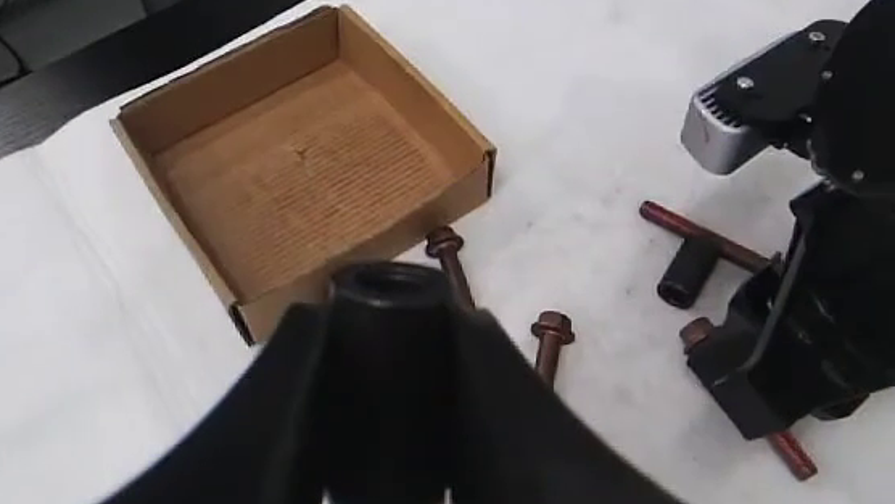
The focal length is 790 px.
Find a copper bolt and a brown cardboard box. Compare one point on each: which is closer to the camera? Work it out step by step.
Copper bolt: at (552, 327), depth: about 36.3 cm
Brown cardboard box: at (303, 155), depth: about 46.1 cm
Comparison: 36.3 < 46.1
Closer to the camera: copper bolt
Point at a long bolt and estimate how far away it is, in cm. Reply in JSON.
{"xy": [446, 242], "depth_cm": 40.0}
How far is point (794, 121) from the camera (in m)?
0.26
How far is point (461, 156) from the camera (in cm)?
42.5
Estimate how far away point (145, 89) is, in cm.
51.2
